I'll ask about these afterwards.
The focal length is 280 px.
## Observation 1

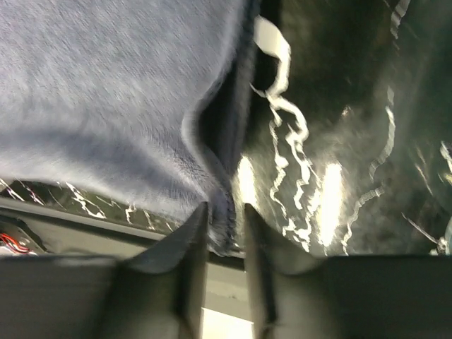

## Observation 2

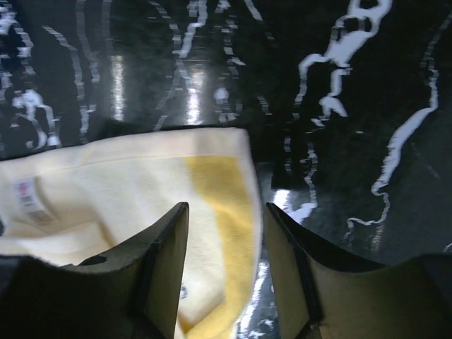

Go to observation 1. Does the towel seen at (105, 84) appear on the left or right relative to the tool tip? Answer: left
